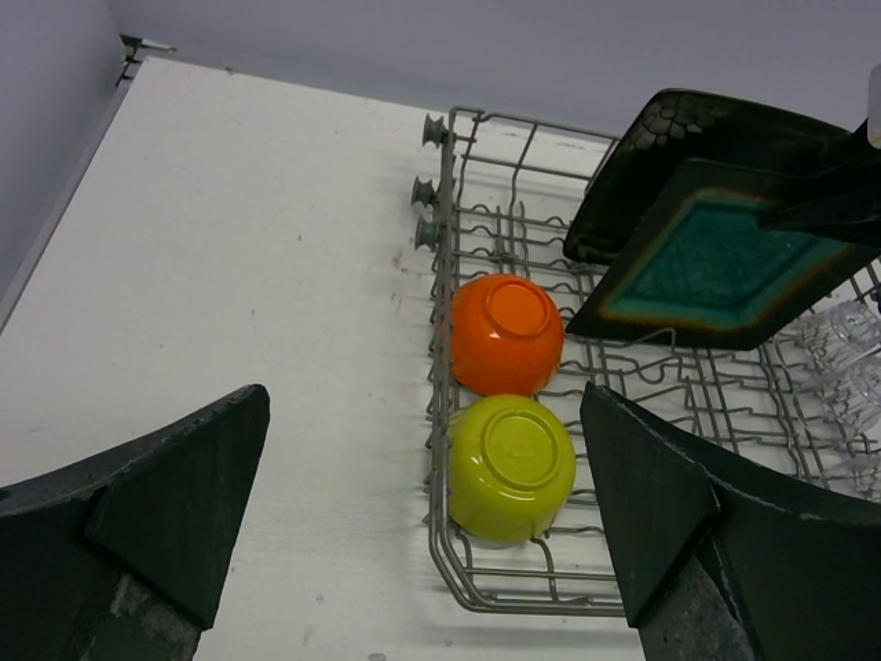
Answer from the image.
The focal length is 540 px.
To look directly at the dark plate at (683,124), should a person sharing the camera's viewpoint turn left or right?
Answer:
right
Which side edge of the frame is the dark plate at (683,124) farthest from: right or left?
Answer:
left
